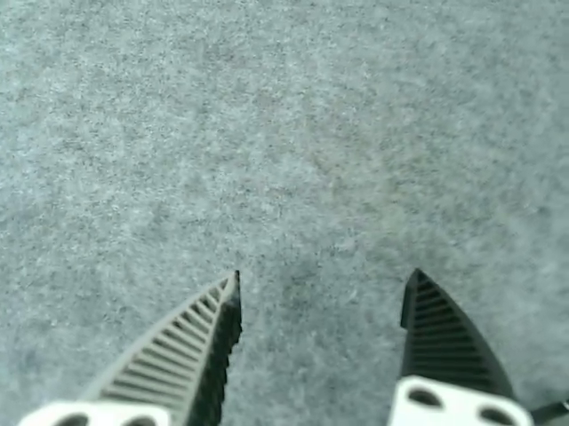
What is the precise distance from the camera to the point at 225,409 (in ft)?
0.534

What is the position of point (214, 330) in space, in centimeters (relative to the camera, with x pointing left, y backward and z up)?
(1.6, -9.8, -2.9)

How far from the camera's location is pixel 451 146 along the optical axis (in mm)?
198

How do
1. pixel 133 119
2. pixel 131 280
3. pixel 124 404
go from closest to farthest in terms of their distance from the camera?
pixel 124 404 → pixel 131 280 → pixel 133 119

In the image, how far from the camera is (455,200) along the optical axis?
190mm

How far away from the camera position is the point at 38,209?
0.603 feet

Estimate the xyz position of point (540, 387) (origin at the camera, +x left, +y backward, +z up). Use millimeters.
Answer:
(-109, -168, -73)

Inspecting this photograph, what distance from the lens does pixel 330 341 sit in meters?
0.171

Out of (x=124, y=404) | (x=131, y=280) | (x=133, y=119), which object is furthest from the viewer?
(x=133, y=119)

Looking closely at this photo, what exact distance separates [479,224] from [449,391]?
0.131m

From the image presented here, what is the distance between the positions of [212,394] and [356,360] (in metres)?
0.094

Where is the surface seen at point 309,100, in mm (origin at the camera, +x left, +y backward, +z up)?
(-14, -203, 57)

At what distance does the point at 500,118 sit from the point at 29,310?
0.778 ft

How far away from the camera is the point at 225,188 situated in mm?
189

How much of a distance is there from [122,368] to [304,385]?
3.88 inches

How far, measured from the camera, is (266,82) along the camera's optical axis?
205 mm

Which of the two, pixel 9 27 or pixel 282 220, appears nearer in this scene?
pixel 282 220

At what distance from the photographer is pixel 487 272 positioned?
0.593ft

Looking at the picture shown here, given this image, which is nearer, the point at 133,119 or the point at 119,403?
the point at 119,403

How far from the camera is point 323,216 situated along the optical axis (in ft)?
0.610

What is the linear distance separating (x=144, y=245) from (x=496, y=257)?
15.9 cm

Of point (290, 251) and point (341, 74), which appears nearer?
point (290, 251)

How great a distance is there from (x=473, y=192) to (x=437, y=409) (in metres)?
0.142
